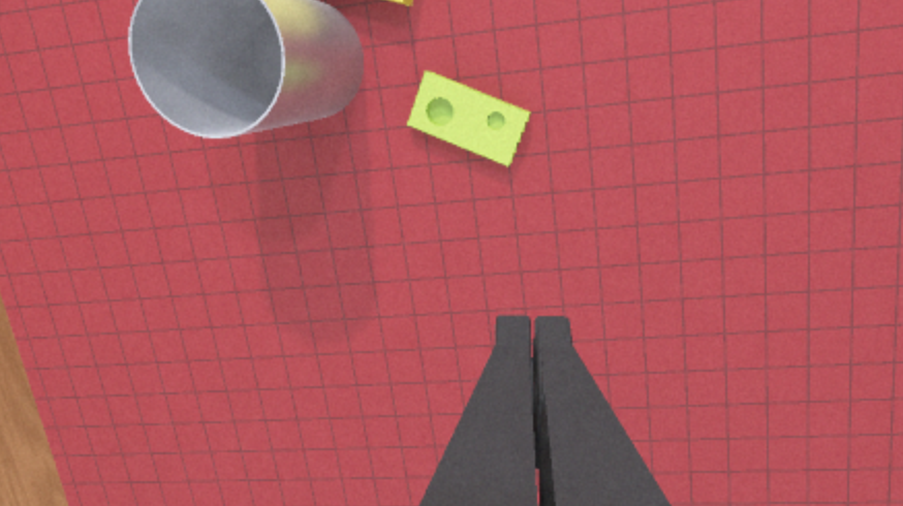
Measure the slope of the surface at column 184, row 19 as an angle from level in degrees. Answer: 89
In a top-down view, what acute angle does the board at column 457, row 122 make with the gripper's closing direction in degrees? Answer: 20
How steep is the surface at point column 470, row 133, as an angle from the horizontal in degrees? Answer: 0
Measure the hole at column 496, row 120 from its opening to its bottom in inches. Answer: 0.2
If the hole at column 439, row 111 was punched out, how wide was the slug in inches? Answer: 0.6
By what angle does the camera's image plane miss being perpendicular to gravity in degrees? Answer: 20
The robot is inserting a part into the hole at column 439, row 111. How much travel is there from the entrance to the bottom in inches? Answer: 0.3
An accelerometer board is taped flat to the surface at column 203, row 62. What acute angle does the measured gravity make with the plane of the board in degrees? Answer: 1
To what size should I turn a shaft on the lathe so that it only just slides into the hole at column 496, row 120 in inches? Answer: 0.4
